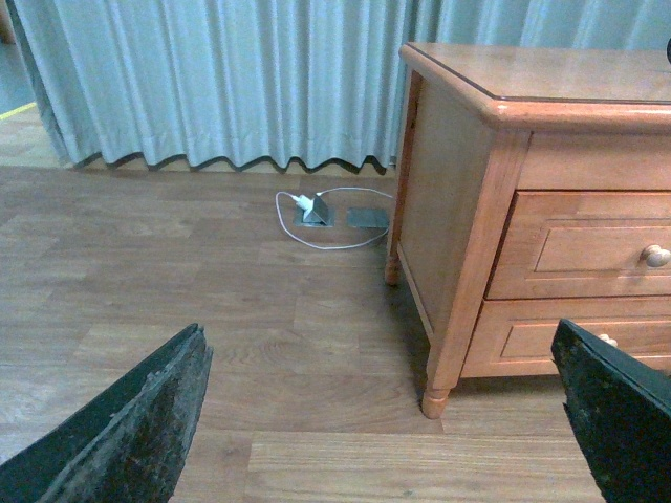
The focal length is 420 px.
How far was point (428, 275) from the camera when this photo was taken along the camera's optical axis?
2.236 ft

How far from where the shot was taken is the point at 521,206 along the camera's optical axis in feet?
1.460

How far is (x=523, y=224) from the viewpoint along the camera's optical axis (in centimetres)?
45.9

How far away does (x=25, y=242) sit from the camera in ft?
3.525

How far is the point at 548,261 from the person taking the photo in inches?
19.30

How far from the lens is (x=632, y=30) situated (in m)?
1.156

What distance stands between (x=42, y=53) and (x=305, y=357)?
1.209m

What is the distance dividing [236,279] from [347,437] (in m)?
0.480

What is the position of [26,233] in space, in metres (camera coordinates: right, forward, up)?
(-0.826, 1.110, 0.066)

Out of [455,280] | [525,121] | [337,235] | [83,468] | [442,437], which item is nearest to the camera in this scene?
[83,468]

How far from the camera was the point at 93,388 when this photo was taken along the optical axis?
0.724m

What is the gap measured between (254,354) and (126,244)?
529 mm

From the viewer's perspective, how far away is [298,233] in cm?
117.6

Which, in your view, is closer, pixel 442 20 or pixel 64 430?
pixel 64 430

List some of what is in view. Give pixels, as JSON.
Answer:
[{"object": "white cable", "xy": [304, 202]}]

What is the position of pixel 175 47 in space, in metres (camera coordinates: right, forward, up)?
(-0.479, 1.246, 0.630)

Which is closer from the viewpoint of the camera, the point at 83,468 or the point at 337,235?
the point at 83,468

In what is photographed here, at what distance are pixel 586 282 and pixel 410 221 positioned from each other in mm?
356
